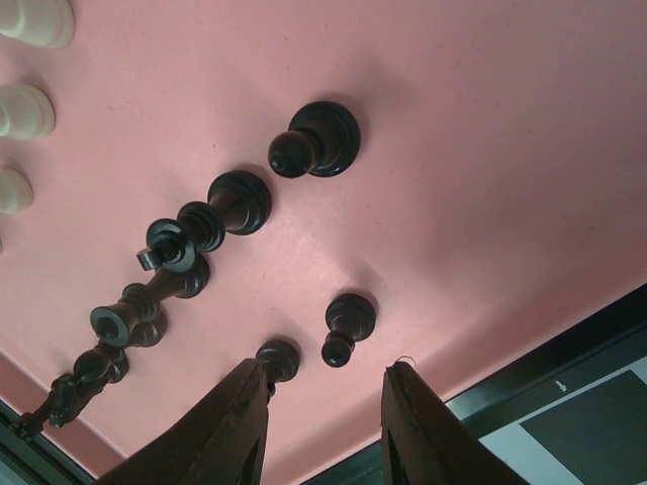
The distance between the lens and point <58, 89> is 13 centimetres.
A string stretched from point <617, 175> to the black pawn near <343, 326> would measure 8 centimetres.
Measured point to point, point <526, 264> and point <11, 366> are 23 centimetres apart.
In camera coordinates, the black pawn near <343, 326> has a depth of 12 centimetres.
The distance from point <194, 185> to point <382, 105> is 6 centimetres.
The estimated distance from point <58, 89> to point <462, 97> is 12 centimetres.
Of point <382, 105> and point <11, 366>, the one in front from the camera's view is point <382, 105>.
